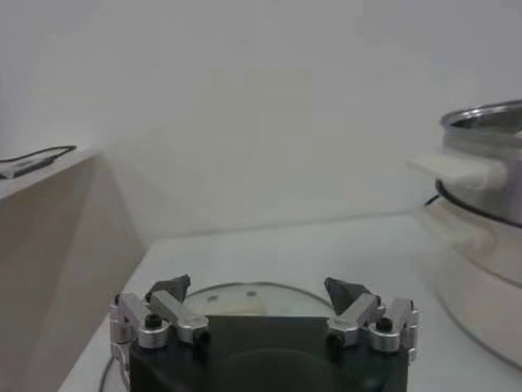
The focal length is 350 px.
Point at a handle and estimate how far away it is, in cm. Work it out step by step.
Location: (472, 172)
Opposite edges: (410, 161), (506, 177)
Apparent span = √((506 - 410)² + (177 - 161)²) = 97 px
True span ≈ 8.0 cm
Depth = focal length · true span / apparent span = 350 · 8.0 / 97 = 28.9 cm
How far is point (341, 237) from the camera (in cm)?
62.2
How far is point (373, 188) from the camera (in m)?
0.676
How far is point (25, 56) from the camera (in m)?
0.621
